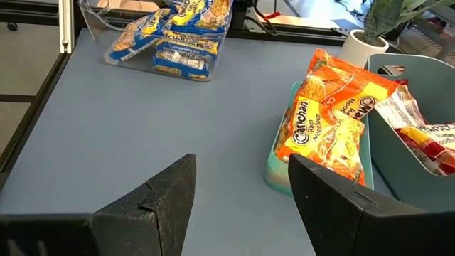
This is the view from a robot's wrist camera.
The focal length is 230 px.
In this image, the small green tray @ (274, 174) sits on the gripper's right.
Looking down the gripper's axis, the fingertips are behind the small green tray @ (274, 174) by 17 centimeters.
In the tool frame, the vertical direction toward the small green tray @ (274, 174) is down.
